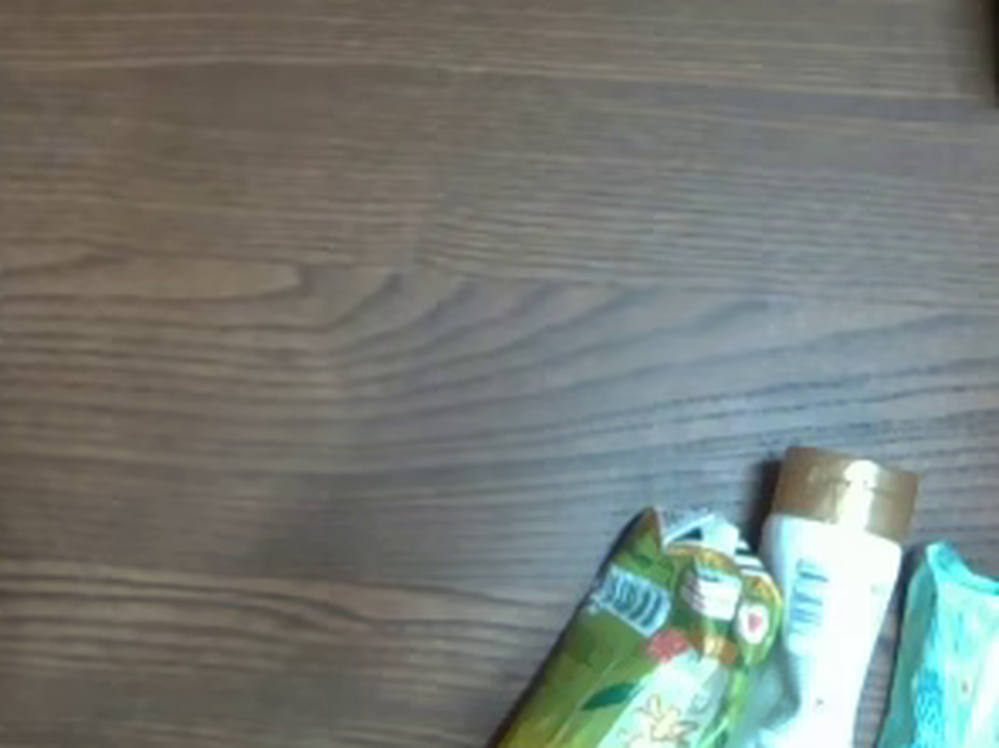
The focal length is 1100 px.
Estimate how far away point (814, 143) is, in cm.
45.7
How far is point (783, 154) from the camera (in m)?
0.455
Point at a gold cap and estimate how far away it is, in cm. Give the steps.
Position in the image: (841, 489)
Endpoints: (781, 476), (913, 508)
Size in the image = sqrt((913 - 781)^2 + (508 - 476)^2) = 136 px
Real size: about 4.7 cm
Distance from the camera = focal length * real size / size in the image = 1100 * 4.7 / 136 = 38.0 cm
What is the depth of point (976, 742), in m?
0.373
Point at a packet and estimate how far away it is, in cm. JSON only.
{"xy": [607, 746], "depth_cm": 36.1}
